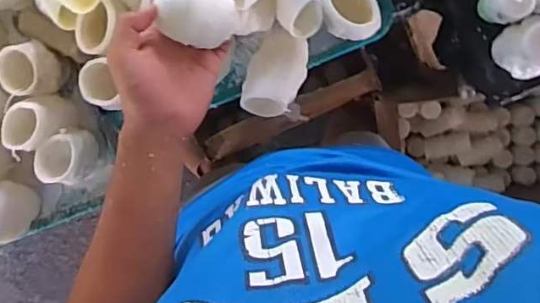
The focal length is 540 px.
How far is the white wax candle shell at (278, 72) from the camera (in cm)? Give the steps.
Edge pixels: (294, 37), (255, 115)
Physical size ≈ 11.9 cm
Size in pixels = √((294 − 255)² + (115 − 37)²) = 87 px
Distance = focal length × physical size ÷ size in pixels = 540 × 11.9 ÷ 87 = 73.9 cm
